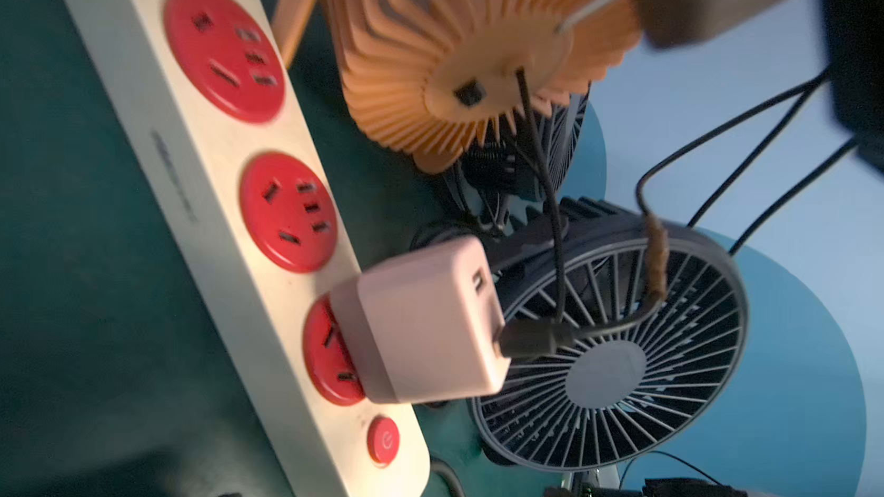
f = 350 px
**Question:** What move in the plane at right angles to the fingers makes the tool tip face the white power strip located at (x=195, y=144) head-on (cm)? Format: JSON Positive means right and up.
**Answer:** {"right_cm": -4.9, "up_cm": 7.7}

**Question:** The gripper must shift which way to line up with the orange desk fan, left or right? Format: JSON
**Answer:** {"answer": "right"}

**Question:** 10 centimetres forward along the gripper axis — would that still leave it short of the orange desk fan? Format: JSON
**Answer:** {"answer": false}

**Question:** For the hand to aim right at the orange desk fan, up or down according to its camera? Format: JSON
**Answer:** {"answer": "up"}

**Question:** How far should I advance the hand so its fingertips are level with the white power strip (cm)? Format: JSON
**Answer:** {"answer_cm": 2.8}

